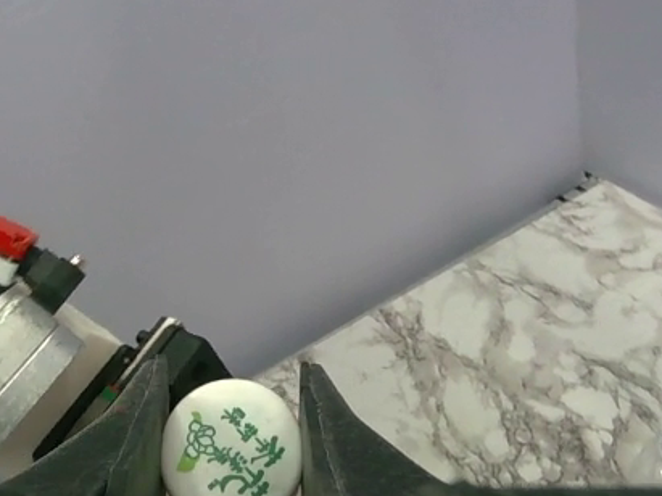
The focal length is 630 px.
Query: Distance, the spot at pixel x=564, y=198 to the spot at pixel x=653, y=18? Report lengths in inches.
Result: 10.6 inches.
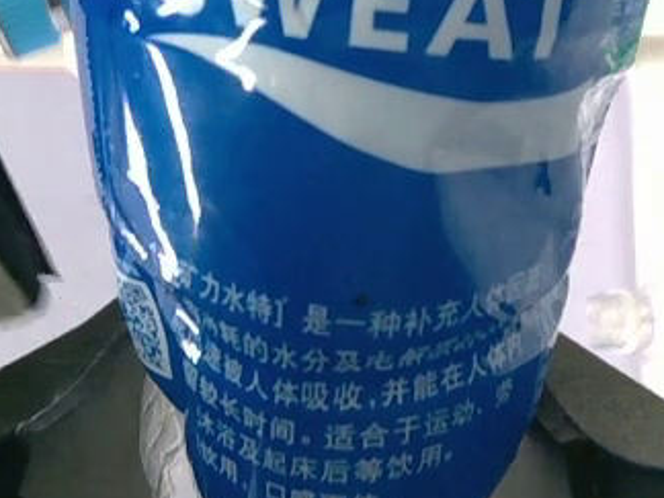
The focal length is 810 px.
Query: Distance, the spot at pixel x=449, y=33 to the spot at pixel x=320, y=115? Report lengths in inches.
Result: 0.5 inches.
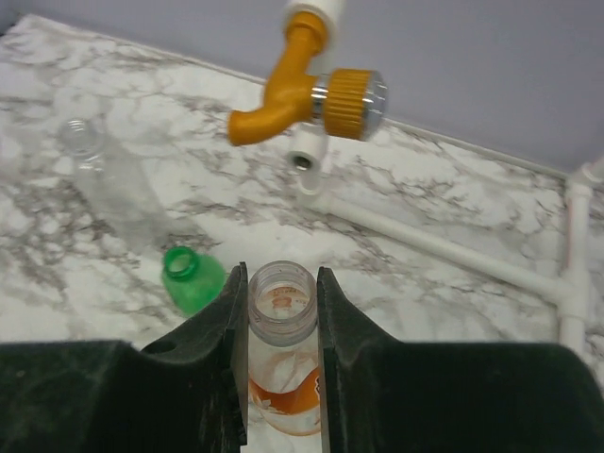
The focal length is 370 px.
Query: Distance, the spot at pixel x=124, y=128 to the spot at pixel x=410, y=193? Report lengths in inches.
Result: 17.4 inches.
